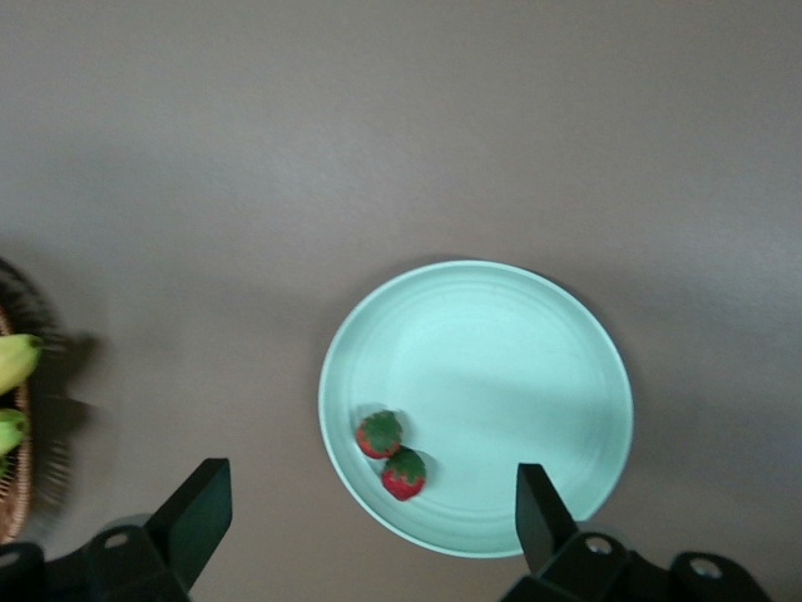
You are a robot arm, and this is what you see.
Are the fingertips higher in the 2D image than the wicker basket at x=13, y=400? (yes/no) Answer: No.
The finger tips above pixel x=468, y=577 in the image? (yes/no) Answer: Yes.
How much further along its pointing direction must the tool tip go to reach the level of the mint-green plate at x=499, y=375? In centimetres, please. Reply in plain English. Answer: Along where the gripper points, the separation between its tips and the mint-green plate at x=499, y=375 is 16.1cm.
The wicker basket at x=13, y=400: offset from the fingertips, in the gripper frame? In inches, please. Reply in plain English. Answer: In the gripper's own frame, the offset from the fingertips to the wicker basket at x=13, y=400 is 11.4in to the left, 1.1in down and 7.9in forward.
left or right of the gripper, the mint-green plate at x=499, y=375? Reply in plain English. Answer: In this image, the mint-green plate at x=499, y=375 sits on the gripper's right.
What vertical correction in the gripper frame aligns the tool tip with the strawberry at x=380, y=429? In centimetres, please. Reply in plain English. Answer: For the arm to point straight at the strawberry at x=380, y=429, its up/down shift in the gripper's own frame is 3.3cm down.
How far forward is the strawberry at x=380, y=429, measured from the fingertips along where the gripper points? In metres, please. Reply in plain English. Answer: Moving straight along its axis, the tool tip reaches the level of the strawberry at x=380, y=429 after 0.156m.
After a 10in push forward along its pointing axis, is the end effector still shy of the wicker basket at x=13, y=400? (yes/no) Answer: No
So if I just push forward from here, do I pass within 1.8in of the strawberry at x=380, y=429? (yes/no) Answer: Yes
